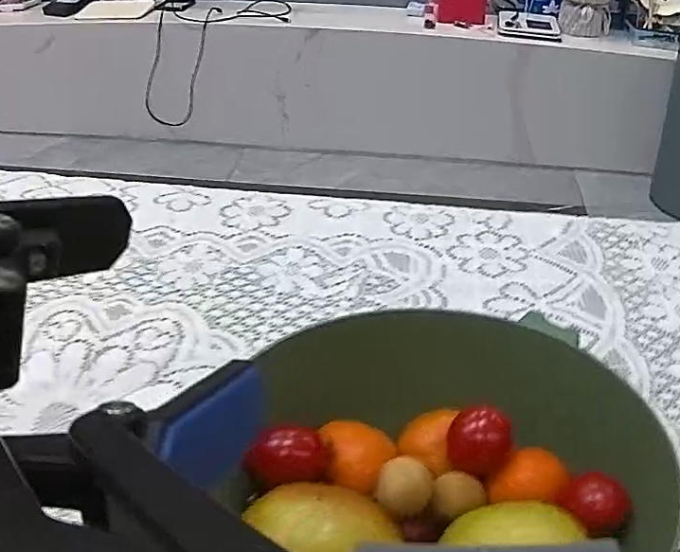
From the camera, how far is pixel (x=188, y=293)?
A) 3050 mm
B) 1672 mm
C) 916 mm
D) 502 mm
D)
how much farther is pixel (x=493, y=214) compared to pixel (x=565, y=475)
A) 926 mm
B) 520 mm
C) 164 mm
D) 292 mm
D)
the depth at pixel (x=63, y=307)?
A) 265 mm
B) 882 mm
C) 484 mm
C)
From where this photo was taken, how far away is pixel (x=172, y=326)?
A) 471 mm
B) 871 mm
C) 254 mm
A)
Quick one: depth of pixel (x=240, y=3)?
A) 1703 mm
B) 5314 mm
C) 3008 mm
A)
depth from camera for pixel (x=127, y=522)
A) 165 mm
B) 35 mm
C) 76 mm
C)
